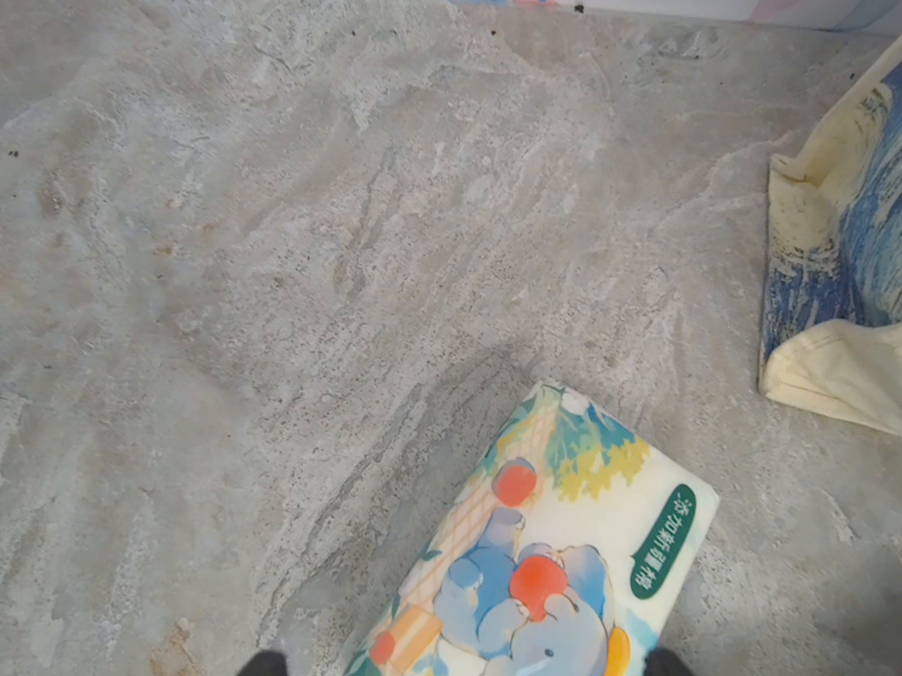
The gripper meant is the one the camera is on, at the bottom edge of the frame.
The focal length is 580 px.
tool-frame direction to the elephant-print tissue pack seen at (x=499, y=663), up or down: Down.
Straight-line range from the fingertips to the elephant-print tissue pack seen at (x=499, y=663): 12 cm.
